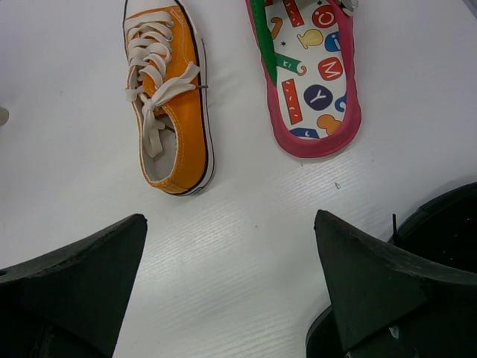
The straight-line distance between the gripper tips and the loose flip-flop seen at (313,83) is 7.1 in.
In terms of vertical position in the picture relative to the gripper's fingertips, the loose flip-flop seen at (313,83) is further up.
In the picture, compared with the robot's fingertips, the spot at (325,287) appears lower.
